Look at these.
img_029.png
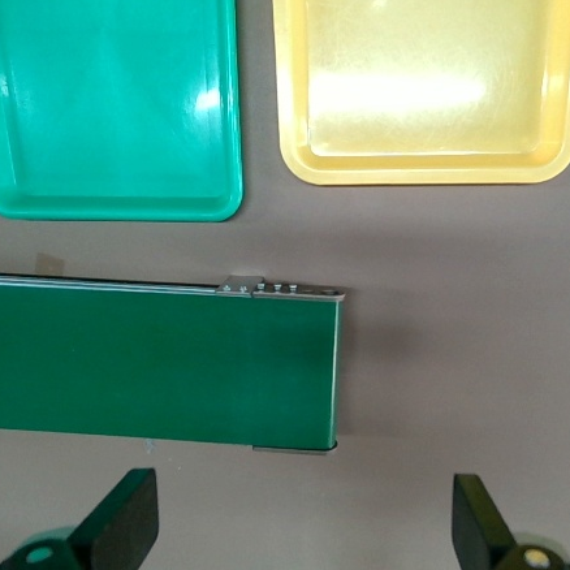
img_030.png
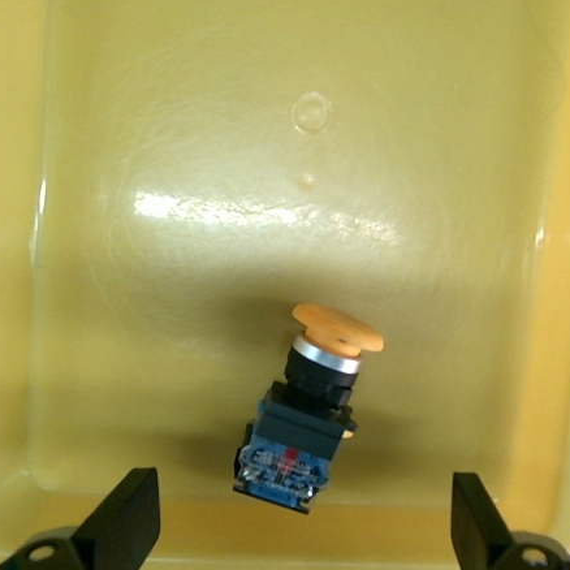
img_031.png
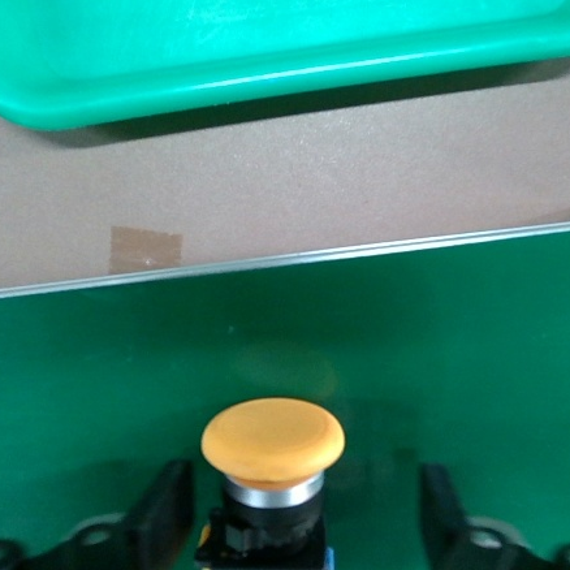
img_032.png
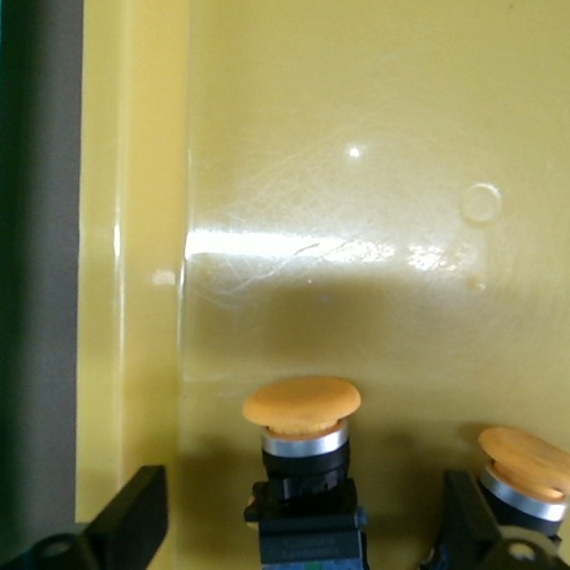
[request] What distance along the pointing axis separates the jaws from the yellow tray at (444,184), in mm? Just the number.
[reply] 32
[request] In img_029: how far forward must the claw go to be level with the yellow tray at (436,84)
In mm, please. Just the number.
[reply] 319
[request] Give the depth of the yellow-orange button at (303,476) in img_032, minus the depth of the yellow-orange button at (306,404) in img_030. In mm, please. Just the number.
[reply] -38
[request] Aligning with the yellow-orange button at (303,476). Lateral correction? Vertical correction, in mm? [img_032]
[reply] 2 left / 4 up
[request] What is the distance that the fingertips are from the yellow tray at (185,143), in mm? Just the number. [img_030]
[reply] 144
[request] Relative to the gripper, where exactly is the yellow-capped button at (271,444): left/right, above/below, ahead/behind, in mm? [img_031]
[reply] 8 left / 27 up / 33 back
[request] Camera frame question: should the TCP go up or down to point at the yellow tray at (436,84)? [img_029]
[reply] up
